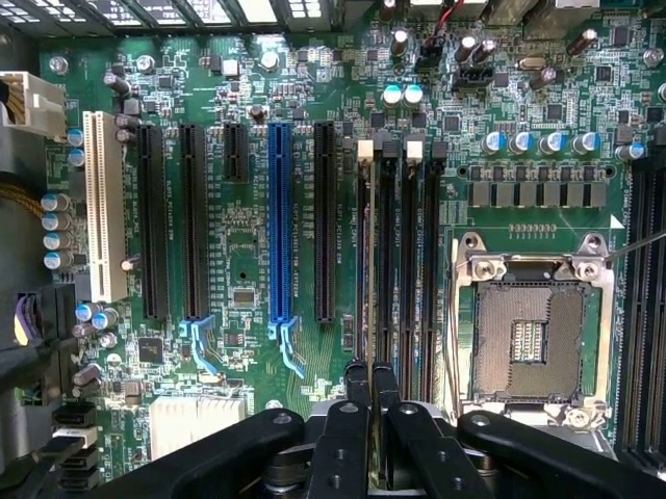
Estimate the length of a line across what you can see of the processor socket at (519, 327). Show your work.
Actual size: about 7.7 cm
Edge pixels: (445, 324), (611, 332)
Size in the image = sqrt((611 - 445)^2 + (332 - 324)^2) = 166 px
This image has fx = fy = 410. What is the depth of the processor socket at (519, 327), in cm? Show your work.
Depth = focal length * actual size / size in the image = 410 * 7.7 / 166 = 19.0 cm
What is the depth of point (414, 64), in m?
0.183
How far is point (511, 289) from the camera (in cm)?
18.8
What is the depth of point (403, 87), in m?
0.185
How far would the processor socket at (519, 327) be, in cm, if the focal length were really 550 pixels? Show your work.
Depth = focal length * actual size / size in the image = 550 * 7.7 / 166 = 25.5 cm
